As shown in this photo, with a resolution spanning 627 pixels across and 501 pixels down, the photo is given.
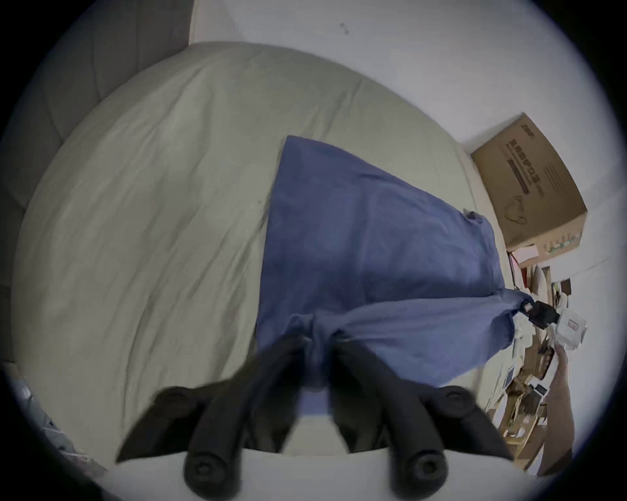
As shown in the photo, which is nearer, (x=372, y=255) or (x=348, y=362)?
(x=348, y=362)

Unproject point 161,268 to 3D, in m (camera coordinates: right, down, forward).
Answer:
(-0.139, 0.016, 0.131)

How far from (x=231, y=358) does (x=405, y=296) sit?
0.21 meters

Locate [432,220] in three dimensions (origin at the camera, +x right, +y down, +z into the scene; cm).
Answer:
(20.8, -5.4, 28.2)

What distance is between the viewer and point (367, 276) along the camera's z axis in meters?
0.20

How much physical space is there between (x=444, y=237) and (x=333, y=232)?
0.23 metres

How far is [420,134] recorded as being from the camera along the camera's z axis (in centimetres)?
42.9

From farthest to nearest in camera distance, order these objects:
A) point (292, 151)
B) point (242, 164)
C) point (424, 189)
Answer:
point (424, 189) → point (292, 151) → point (242, 164)

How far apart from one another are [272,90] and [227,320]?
39.0 cm

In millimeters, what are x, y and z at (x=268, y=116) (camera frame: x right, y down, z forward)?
(-70, -208, 232)

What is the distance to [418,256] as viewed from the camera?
24.2 centimetres

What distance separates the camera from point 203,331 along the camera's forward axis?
0.13 meters

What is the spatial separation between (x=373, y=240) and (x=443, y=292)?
5.99 inches

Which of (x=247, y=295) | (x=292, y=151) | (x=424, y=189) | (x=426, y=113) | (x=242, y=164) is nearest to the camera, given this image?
(x=247, y=295)

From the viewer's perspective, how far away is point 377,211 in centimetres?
23.8

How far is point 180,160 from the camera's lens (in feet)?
0.54

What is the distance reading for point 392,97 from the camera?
1.644 ft

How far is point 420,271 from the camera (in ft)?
0.77

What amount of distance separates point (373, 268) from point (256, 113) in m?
0.28

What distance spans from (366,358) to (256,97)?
1.245ft

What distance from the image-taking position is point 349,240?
0.21 m

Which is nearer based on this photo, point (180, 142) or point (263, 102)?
point (180, 142)

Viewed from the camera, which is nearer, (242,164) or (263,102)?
(242,164)
